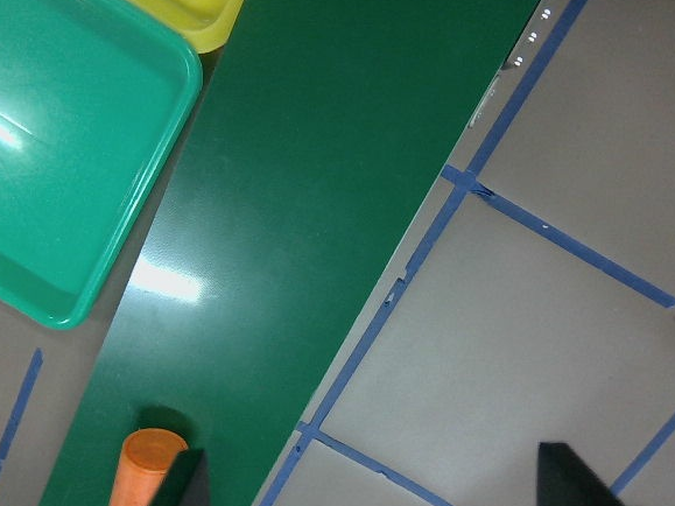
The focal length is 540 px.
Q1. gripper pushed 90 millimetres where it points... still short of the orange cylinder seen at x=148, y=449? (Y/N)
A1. Y

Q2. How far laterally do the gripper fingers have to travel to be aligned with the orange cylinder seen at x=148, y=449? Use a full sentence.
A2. Lining my fingers up with the orange cylinder seen at x=148, y=449 takes a sideways move of 14.0 centimetres left.

